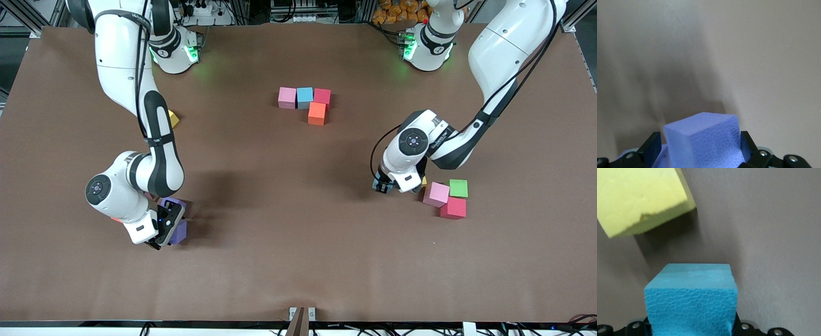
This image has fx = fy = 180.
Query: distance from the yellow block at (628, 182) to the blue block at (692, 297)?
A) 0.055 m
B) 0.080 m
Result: B
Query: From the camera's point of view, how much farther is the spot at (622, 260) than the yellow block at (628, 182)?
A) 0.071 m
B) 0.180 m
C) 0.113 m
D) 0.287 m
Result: A
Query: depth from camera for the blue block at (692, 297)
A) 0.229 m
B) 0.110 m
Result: B
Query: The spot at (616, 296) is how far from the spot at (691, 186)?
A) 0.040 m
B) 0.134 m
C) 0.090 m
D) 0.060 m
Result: B
